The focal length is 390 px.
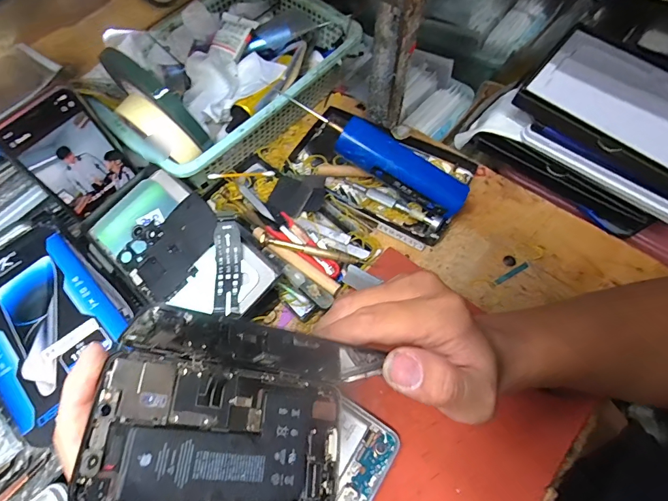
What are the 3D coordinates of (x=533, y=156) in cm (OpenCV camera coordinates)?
(20.0, -9.6, 42.4)

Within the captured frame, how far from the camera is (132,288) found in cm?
33.0

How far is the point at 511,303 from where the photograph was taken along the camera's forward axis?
372mm

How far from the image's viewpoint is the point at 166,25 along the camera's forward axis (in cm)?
42.8

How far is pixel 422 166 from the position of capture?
386 mm

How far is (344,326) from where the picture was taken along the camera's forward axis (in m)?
0.215

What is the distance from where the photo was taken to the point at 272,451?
0.216 m

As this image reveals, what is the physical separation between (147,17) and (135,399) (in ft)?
1.363

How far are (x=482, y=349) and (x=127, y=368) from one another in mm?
187

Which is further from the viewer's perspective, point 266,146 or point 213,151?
point 266,146

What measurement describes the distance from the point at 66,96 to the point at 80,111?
0.015 m

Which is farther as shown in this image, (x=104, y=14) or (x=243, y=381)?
(x=104, y=14)

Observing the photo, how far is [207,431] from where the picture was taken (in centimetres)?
20.0

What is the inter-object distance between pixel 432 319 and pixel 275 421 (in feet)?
0.345

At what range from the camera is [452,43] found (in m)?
0.633

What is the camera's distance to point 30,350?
0.866 feet

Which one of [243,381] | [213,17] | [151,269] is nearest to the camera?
[243,381]

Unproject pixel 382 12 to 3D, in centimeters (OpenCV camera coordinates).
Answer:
(4.0, -20.1, 33.6)

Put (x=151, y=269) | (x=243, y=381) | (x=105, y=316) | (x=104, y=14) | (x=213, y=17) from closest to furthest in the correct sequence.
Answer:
(x=243, y=381) < (x=105, y=316) < (x=151, y=269) < (x=104, y=14) < (x=213, y=17)

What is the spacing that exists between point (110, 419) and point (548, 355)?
261 mm

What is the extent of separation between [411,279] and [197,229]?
200 millimetres

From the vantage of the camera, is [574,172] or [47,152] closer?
[47,152]

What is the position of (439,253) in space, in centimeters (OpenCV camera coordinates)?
(10.0, 0.3, 39.4)
